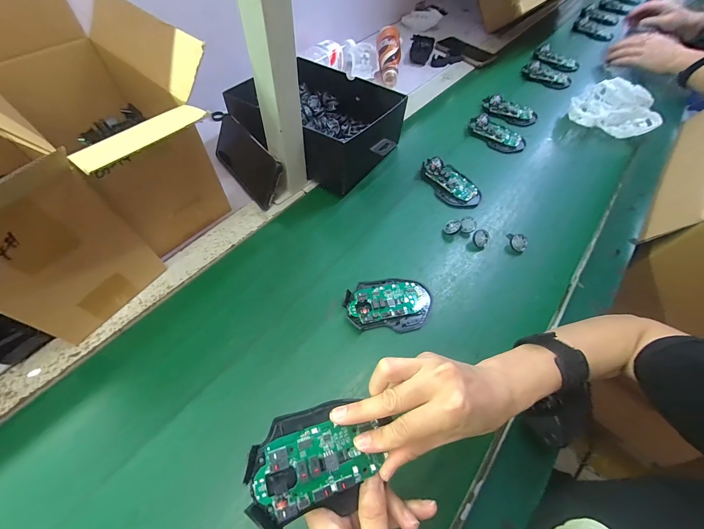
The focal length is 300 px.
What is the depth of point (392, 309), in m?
0.38
